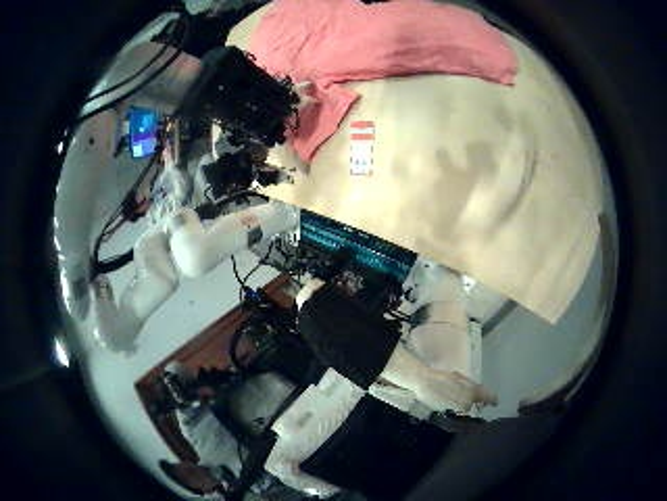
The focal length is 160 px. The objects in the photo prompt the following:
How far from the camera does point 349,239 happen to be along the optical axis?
1.317 feet

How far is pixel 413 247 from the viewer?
0.266m

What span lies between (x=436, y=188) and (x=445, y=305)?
0.578 feet

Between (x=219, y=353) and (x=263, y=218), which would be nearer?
(x=263, y=218)

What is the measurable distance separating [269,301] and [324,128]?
0.328 metres

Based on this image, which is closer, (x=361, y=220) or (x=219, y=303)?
(x=361, y=220)

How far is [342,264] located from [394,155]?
0.904 feet

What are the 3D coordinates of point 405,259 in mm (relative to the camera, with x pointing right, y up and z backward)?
(174, -31, -335)

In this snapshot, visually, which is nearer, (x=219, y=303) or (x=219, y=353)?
(x=219, y=353)

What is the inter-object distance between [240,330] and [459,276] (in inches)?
29.37

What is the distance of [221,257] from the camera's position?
0.304 metres

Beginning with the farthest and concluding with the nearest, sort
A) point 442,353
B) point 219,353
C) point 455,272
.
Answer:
point 219,353 → point 455,272 → point 442,353

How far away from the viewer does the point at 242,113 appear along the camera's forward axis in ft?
0.453

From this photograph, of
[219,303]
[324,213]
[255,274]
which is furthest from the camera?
[255,274]

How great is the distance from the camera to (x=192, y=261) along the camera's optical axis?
252mm

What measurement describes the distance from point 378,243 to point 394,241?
0.077m

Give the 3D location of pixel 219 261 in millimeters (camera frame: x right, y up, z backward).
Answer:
(-241, -35, -305)

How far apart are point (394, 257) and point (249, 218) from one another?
1.187ft

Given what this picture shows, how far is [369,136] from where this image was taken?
0.225m

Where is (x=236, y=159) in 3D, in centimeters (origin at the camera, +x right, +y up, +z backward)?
(-13.3, 12.5, -18.9)

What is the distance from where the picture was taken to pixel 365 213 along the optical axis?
0.963 ft

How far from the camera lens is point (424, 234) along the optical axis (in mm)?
247

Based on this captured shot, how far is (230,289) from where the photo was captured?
152.7cm
